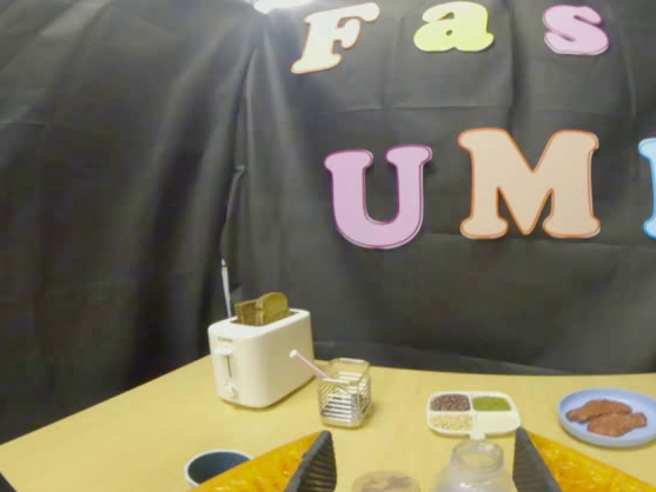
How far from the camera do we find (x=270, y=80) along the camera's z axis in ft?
3.980

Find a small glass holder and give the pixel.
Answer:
(344, 392)

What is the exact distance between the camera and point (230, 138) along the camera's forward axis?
1.224 m

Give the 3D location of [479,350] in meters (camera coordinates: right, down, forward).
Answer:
(0.371, 0.299, 0.876)

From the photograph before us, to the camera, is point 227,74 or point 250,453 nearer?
point 250,453

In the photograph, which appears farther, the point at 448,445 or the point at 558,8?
the point at 558,8

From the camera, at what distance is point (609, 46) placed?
0.710m

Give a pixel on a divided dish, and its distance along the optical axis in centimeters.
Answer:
[474,411], 54.2 centimeters

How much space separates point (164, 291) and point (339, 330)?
527 millimetres

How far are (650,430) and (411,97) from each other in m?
1.058

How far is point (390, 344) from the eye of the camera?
100.4 centimetres

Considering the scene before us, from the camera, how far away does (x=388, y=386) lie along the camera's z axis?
2.323 ft

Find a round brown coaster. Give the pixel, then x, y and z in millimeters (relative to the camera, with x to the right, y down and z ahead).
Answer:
(386, 490), at (49, 335, 376)

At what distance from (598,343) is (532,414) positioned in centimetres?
36.6

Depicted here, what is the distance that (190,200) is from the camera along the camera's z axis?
112.1 centimetres

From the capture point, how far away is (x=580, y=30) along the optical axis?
0.756 metres

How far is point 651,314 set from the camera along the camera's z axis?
632 millimetres

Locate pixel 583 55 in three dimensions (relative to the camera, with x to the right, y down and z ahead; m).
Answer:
(0.613, -0.620, 0.746)

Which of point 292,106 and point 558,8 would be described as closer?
point 558,8

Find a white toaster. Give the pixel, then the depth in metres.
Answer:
[258, 356], 0.633 metres

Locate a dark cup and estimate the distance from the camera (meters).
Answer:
(216, 465), 0.343 meters

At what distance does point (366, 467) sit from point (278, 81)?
126.5 cm
